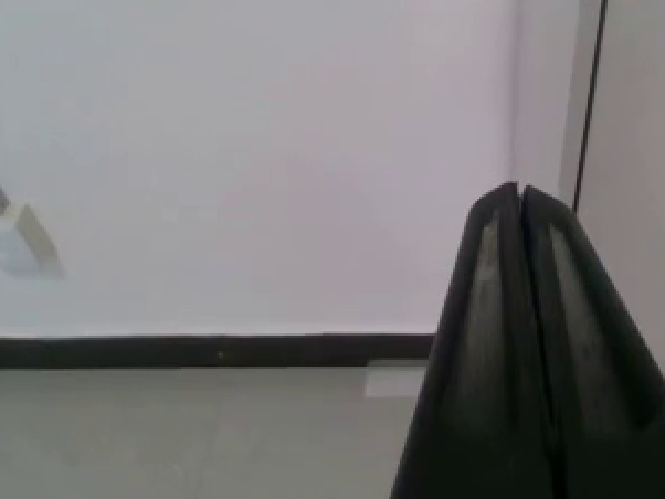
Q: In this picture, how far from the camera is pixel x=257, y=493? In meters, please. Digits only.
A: 0.809
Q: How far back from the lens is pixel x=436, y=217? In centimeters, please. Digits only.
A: 69.7
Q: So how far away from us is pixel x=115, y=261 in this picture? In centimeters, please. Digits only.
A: 79.5
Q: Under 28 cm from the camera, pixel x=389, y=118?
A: no
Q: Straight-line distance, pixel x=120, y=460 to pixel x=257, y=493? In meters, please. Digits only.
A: 0.164
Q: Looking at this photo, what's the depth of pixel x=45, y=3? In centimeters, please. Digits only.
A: 58.6
